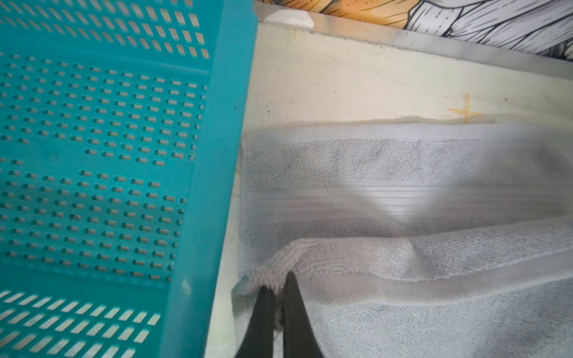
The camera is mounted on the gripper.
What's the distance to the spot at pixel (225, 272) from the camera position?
6.8 in
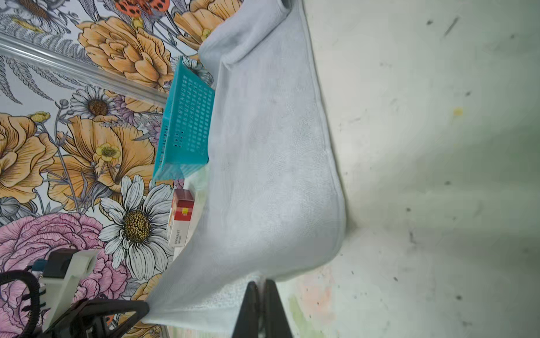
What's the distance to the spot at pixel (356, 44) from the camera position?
6.8 in
